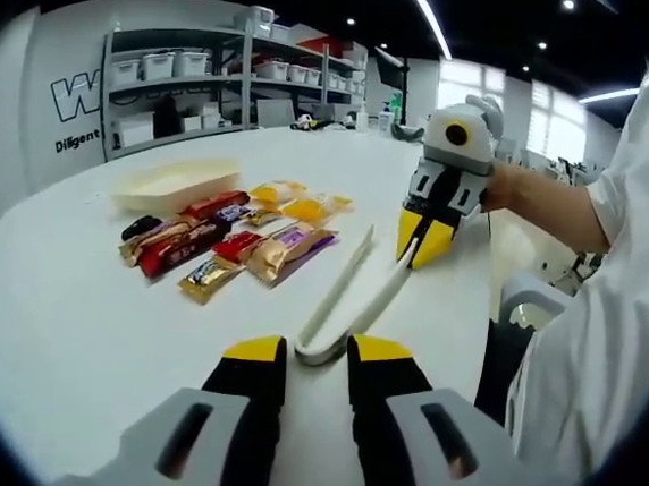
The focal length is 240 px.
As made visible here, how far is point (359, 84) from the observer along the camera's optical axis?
3740 millimetres

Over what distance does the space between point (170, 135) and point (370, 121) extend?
188.6 centimetres

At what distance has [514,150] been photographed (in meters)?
3.310

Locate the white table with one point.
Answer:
(84,334)

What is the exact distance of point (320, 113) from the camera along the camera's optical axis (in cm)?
319.5

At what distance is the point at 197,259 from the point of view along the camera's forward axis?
0.599 ft

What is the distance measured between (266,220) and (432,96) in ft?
17.286

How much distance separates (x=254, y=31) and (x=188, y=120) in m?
1.276

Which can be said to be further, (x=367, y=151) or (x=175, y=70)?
(x=175, y=70)

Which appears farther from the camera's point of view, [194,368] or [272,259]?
[272,259]

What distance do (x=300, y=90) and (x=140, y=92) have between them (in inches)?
89.86

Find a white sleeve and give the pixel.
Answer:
(595, 334)

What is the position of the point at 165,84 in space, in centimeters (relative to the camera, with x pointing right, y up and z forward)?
(-141.5, 140.1, 142.3)

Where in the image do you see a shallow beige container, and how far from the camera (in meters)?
(175, 181), 0.344 meters

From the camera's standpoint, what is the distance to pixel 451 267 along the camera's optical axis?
0.641ft

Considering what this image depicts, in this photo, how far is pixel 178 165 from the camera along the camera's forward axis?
14.62 inches

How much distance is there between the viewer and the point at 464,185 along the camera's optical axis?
0.690 ft

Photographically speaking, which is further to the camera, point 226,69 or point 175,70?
point 226,69

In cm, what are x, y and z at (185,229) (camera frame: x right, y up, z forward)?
(-13.0, 1.2, 19.8)

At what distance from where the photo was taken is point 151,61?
115.1 centimetres
